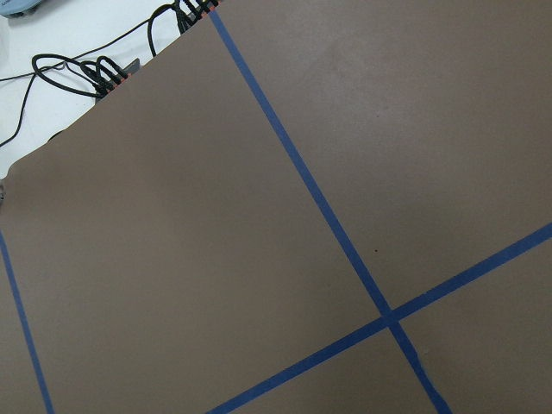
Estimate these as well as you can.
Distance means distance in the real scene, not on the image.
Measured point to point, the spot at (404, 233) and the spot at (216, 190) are 20.2 cm apart.
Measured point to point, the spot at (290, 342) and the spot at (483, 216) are 20.8 cm apart.
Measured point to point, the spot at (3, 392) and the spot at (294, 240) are 41.9 cm apart.
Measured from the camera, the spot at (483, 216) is 34.2 cm away.
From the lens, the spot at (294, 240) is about 39.6 cm away.
